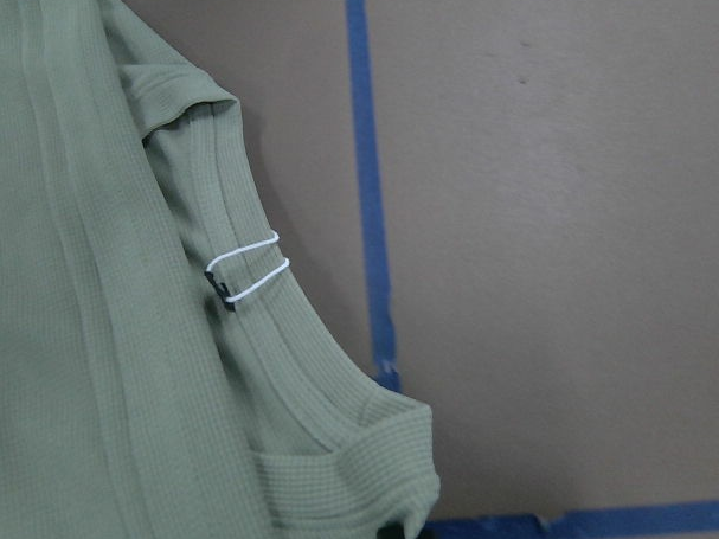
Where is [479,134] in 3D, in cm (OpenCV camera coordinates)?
(5.3, -6.0, 24.4)

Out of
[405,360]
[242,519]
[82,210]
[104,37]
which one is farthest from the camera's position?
[104,37]

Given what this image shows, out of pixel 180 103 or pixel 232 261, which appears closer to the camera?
pixel 232 261

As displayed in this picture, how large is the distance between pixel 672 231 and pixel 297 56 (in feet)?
0.610

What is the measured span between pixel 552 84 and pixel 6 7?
278mm

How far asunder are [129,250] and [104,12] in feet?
0.437

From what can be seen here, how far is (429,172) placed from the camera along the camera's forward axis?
0.788 feet

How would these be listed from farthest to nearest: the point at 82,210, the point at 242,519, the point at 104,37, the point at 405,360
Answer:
1. the point at 104,37
2. the point at 82,210
3. the point at 405,360
4. the point at 242,519

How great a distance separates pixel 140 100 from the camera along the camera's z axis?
25.1 cm

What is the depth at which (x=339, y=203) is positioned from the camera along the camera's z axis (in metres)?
0.239

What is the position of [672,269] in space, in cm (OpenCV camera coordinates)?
(12.3, 0.0, 21.6)

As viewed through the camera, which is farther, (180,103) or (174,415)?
(180,103)

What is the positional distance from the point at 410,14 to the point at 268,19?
7.2 centimetres

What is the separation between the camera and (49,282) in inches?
9.10

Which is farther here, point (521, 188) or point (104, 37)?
point (104, 37)

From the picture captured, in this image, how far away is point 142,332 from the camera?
210 millimetres

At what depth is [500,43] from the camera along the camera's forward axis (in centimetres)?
25.9

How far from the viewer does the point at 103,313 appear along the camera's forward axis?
22.1 centimetres

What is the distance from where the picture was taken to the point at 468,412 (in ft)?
0.673

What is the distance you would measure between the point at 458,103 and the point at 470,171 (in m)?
0.035

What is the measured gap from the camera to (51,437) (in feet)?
0.683

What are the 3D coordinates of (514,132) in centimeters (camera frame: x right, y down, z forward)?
(6.9, -6.1, 24.3)

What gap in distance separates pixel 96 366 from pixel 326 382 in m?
0.092
